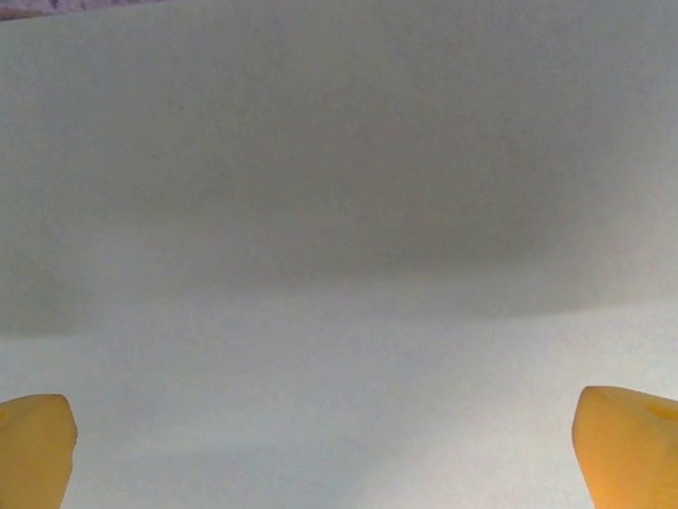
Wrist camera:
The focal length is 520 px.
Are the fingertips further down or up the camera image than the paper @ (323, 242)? Down
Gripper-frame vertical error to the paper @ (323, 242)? Up: 24 millimeters
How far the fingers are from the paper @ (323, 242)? Roughly 33 millimeters
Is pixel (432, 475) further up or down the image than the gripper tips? Down
